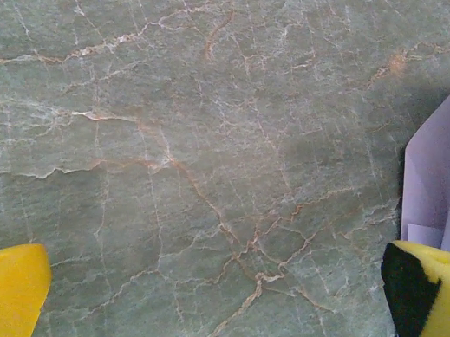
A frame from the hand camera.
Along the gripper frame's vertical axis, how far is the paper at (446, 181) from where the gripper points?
4.4 cm down
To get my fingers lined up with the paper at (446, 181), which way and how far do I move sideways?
14.3 cm to the right
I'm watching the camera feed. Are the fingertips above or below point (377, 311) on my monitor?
above
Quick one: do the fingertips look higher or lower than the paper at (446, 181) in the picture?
lower
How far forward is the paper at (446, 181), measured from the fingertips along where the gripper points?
10.6 cm
